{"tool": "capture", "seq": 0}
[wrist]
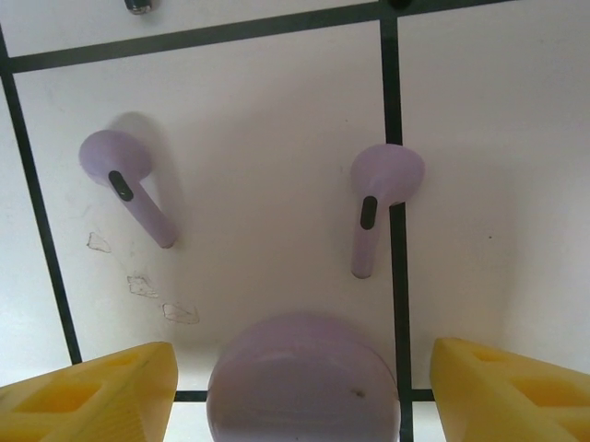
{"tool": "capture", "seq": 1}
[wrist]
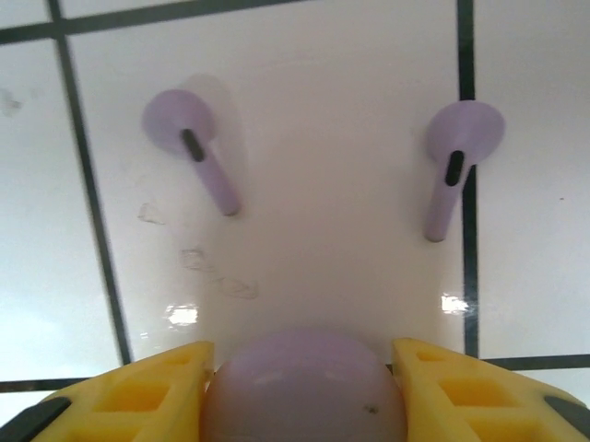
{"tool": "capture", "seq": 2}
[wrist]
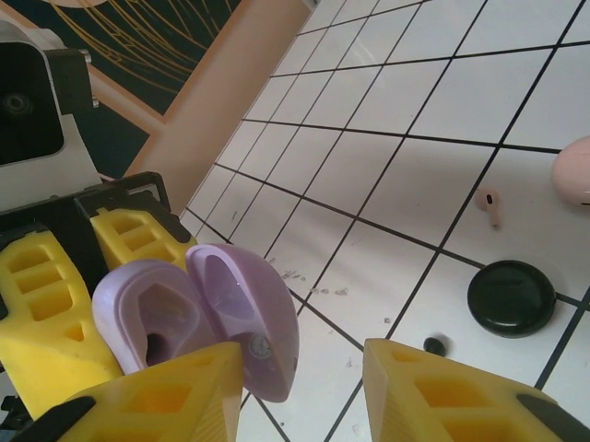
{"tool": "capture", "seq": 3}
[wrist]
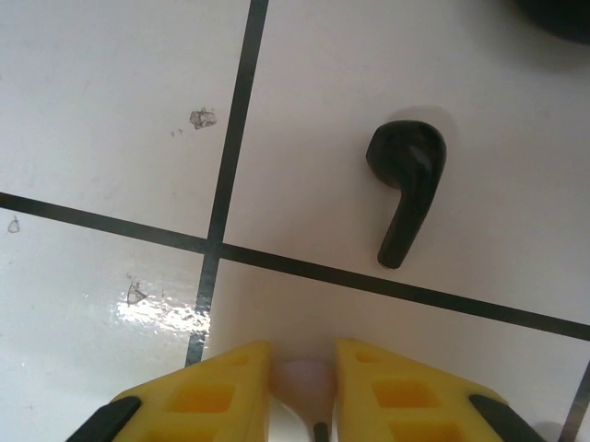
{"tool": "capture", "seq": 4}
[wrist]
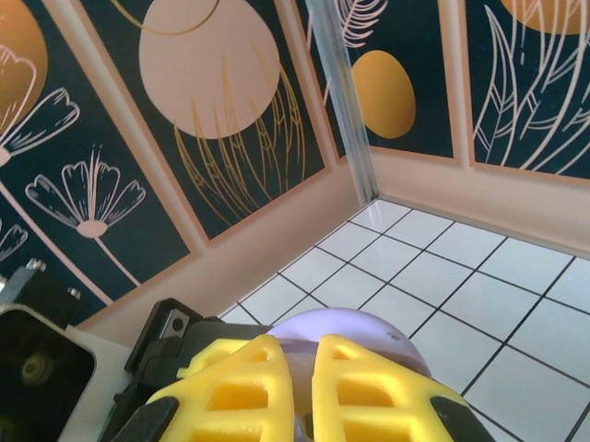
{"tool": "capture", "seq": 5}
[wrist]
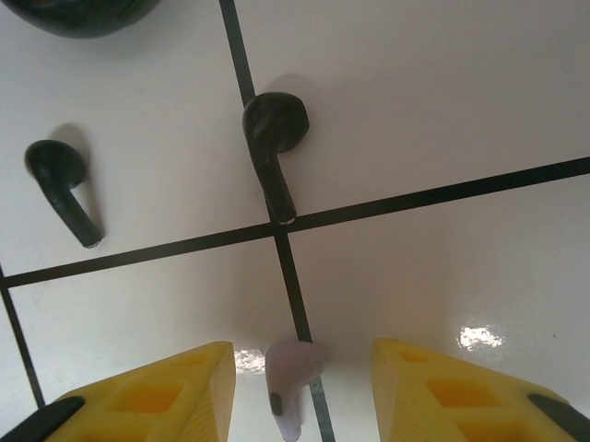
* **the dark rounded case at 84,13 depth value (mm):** 87
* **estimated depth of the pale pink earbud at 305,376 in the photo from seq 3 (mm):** 92
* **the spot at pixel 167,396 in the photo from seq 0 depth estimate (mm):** 88
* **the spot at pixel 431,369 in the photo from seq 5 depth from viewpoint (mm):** 72
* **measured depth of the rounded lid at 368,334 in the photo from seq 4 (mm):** 92
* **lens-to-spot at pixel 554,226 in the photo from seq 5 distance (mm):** 89
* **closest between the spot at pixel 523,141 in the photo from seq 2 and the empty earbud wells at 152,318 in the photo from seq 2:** empty earbud wells at 152,318 in the photo from seq 2
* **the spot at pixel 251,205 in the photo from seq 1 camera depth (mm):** 96
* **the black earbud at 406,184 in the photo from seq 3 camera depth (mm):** 76
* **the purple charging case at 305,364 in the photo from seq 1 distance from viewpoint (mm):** 81
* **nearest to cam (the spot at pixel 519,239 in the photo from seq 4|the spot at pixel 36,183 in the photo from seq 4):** spot at pixel 36,183 in the photo from seq 4
